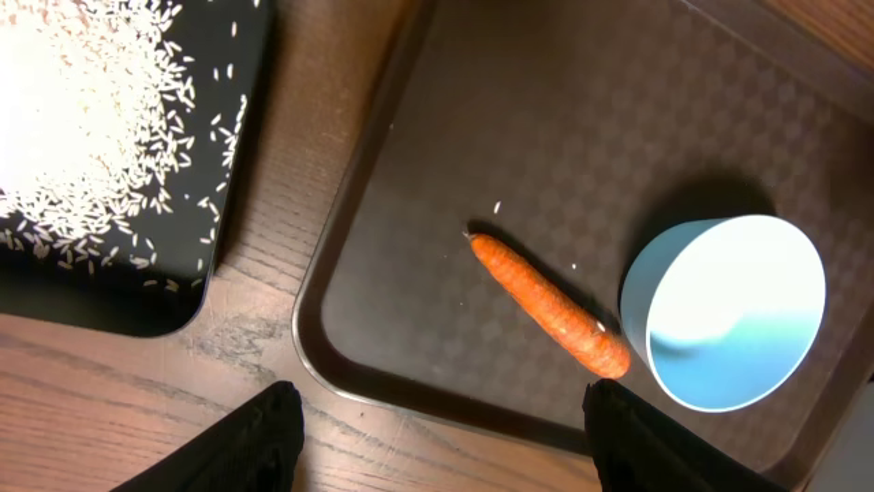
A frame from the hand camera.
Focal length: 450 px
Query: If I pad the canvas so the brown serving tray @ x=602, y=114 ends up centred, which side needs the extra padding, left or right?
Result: right
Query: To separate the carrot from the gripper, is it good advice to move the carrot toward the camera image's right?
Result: yes
